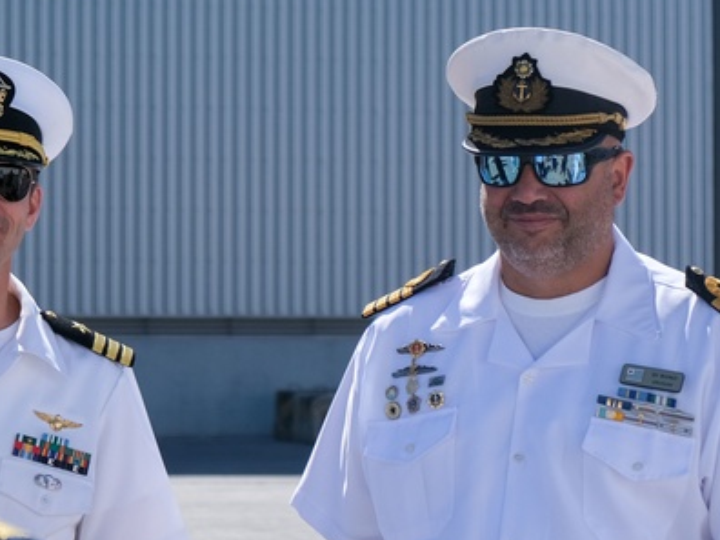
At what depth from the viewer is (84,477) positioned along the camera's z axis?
436 cm

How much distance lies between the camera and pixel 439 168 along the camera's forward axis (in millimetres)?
29044

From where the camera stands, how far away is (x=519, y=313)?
13.4 ft

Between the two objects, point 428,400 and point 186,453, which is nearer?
point 428,400

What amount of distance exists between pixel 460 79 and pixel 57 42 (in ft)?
81.4

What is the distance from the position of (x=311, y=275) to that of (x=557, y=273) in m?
25.2

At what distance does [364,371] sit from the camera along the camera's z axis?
4183mm

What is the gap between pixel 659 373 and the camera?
3847mm

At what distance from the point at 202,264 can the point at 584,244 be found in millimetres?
25112

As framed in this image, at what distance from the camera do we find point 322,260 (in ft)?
95.4

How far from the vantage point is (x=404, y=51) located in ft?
95.4

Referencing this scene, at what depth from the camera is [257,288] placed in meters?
29.1

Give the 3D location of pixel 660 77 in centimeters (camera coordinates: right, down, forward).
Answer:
(435, -279, 2940)

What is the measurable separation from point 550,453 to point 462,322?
40cm

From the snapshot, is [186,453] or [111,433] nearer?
[111,433]

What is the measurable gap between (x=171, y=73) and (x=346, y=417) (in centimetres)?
2473

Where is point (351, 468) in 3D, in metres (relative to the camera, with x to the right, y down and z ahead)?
(-0.02, 0.40, 4.14)

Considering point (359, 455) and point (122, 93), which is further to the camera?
point (122, 93)

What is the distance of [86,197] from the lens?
93.7ft

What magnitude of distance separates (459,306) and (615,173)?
16.5 inches

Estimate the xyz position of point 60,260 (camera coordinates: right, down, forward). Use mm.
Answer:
(-4114, -125, 28509)
